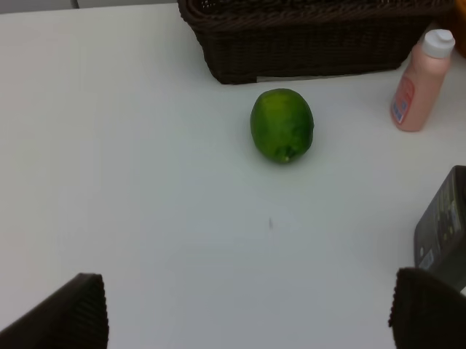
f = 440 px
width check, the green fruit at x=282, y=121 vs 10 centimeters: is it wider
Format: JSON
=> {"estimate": false}
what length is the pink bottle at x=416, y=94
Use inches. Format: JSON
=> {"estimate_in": 4.3}
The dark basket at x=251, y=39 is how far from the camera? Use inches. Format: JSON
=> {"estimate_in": 18.0}
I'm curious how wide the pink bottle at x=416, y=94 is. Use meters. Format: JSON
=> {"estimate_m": 0.036}
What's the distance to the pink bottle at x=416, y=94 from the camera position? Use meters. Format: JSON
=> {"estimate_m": 0.437}
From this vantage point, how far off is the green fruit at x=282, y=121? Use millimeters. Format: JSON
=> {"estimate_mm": 418}
